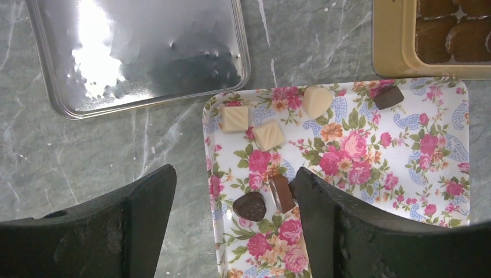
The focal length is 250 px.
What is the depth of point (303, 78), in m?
0.267
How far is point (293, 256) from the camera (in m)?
0.277
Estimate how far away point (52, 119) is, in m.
0.235
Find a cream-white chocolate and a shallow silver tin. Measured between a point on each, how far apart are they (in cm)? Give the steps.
Cream-white chocolate: pixel (318, 95), depth ≈ 24.3 cm
Shallow silver tin: pixel (134, 53), depth ≈ 24.0 cm
Gap across the image ≈ 18.3 cm
Depth gap = 24.3 - 24.0 = 0.3 cm
Distance = √(gap across the image² + depth gap²) = √(18.3² + 0.3²) = 18.3 cm
